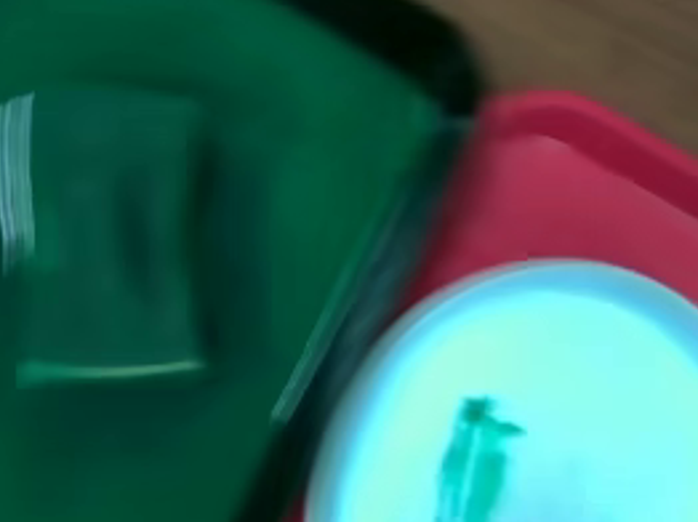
1. For a person standing where the camera is and facing the same way, which hand, left or right, is nearer to the green sponge at <99, 145>?
left
2. Relative to the green sponge at <99, 145>, is steering to the left a move away from or toward it?
toward
